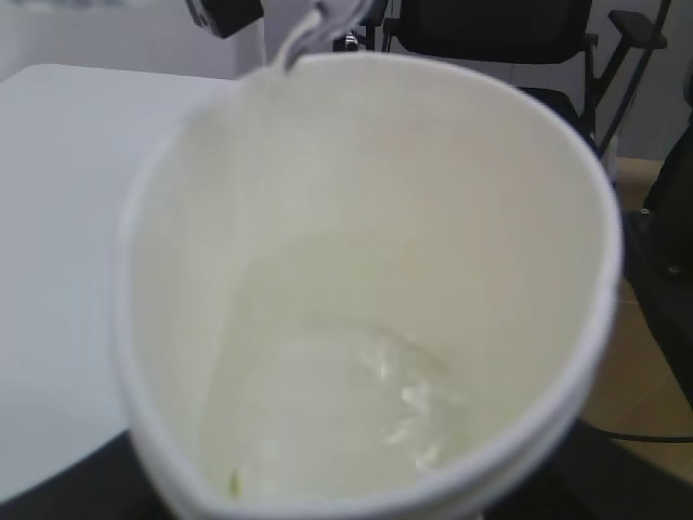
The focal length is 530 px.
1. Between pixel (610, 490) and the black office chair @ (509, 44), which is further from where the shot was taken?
black office chair @ (509, 44)
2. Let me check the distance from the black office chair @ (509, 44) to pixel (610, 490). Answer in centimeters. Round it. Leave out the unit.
154
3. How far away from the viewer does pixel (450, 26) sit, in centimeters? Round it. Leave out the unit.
143
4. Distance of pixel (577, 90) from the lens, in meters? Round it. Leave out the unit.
1.69
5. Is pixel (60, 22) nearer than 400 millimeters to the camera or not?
no
